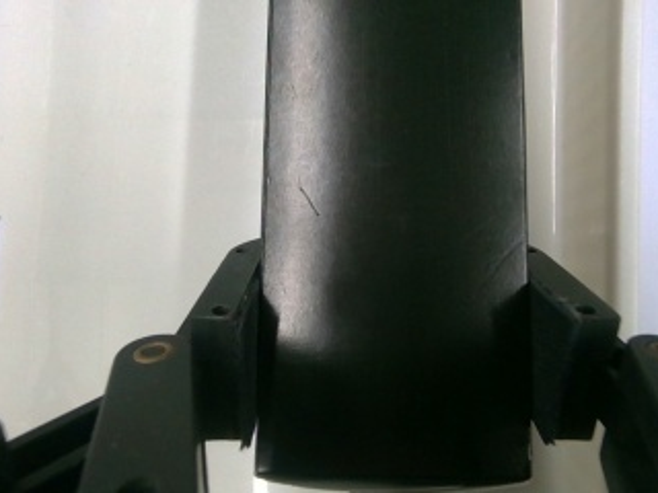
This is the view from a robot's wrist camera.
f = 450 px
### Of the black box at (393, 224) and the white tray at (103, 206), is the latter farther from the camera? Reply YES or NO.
YES

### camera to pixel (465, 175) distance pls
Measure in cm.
That's 8.2 cm.

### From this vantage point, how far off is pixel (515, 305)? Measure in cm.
Close to 8.1 cm.

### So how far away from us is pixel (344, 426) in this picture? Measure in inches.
Roughly 3.2 in from the viewpoint.

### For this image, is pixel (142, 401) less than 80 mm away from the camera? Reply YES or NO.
YES

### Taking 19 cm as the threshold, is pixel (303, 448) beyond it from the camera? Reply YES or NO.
NO

